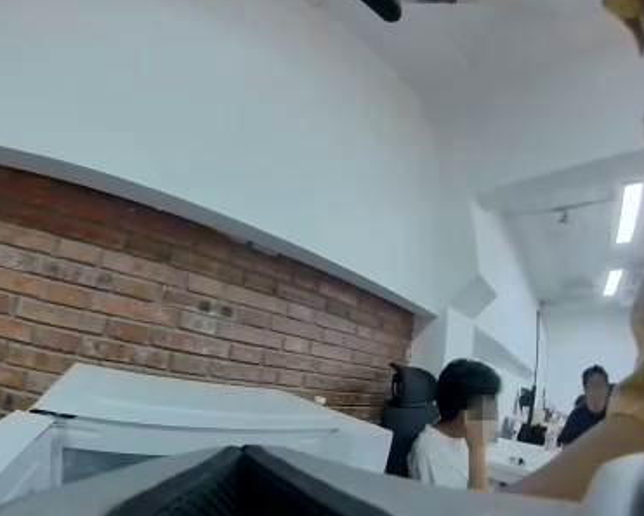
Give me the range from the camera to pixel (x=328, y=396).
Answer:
92.0 centimetres
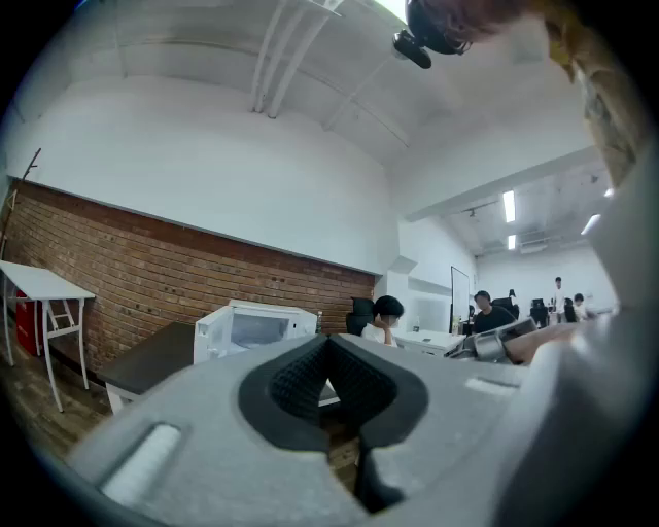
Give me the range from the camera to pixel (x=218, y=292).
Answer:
96.6 centimetres
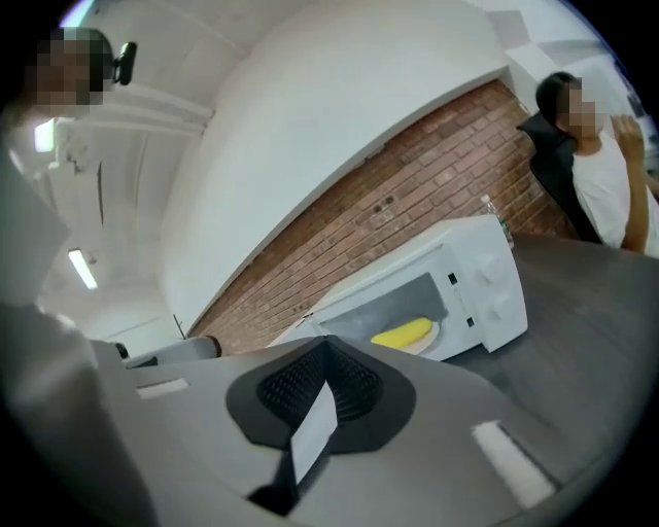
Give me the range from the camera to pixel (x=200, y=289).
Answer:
136.6 centimetres
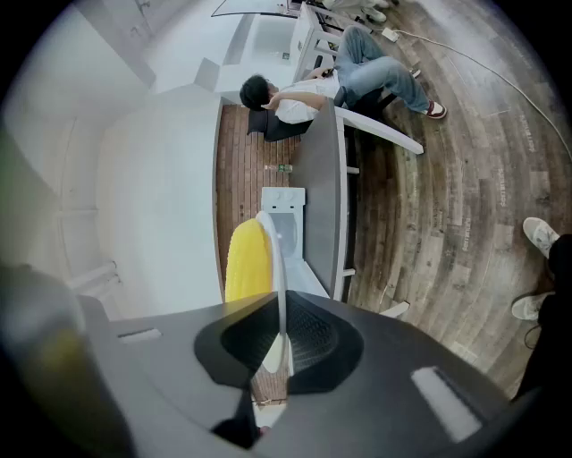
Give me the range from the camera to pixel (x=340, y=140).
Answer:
45.4 centimetres
